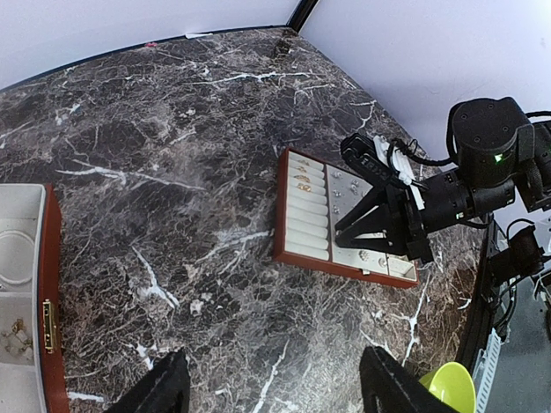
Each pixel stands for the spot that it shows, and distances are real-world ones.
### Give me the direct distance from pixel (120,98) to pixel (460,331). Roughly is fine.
0.62 m

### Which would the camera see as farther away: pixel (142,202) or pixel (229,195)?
pixel (229,195)

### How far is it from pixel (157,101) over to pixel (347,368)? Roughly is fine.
0.41 m

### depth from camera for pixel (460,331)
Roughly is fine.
0.40 m

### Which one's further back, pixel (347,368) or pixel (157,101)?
pixel (157,101)

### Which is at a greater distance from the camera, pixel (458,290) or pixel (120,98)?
pixel (458,290)

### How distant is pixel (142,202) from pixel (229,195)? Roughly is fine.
0.10 m

